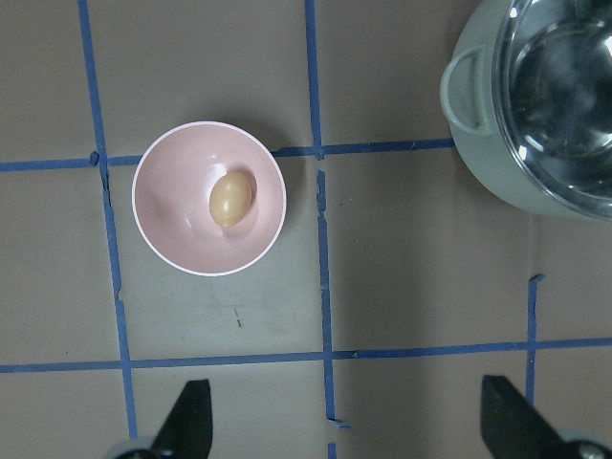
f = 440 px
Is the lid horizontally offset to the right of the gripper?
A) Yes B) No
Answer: A)
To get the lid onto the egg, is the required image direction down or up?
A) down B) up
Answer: A)
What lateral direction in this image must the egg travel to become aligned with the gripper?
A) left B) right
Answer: B)
